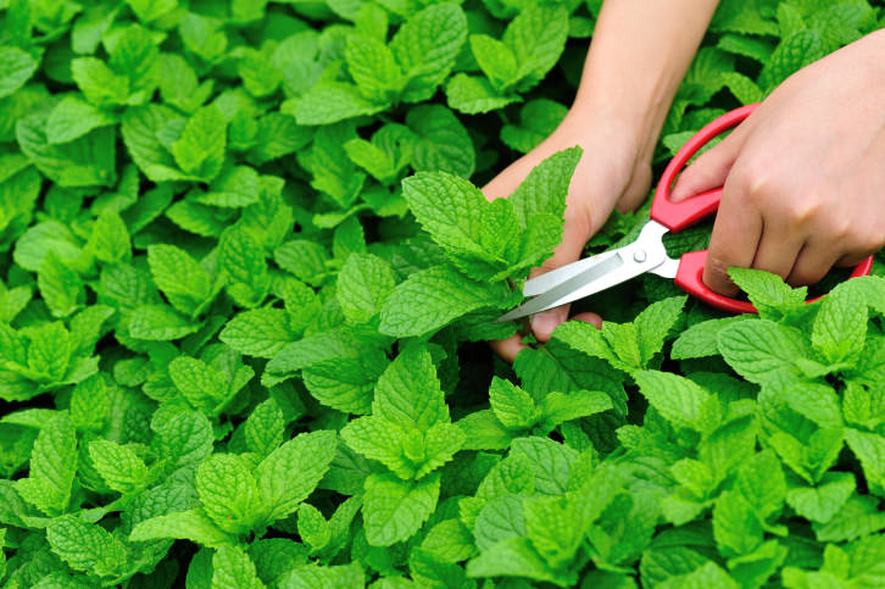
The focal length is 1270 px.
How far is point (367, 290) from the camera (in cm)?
58.7
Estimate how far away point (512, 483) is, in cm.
50.8
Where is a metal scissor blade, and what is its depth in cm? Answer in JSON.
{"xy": [599, 272], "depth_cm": 58.9}
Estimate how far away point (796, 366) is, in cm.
51.6
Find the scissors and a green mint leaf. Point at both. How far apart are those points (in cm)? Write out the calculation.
Scissors: pixel (650, 244), depth ≈ 59.2 cm
Green mint leaf: pixel (182, 528), depth ≈ 52.2 cm
Gap across the image ≈ 23.7 cm
Depth gap = 59.2 - 52.2 = 7.0 cm
Total distance = sqrt(gap across the image^2 + depth gap^2) = sqrt(23.7^2 + 7.0^2) = 24.7 cm
